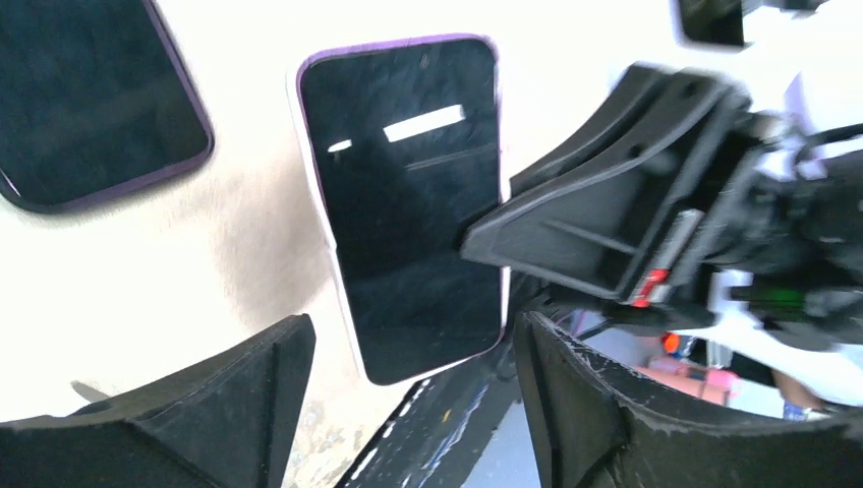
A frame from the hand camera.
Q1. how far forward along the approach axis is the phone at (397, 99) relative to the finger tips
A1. About 2.3 in.

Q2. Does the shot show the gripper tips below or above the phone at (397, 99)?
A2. Below.

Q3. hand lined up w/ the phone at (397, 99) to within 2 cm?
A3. No

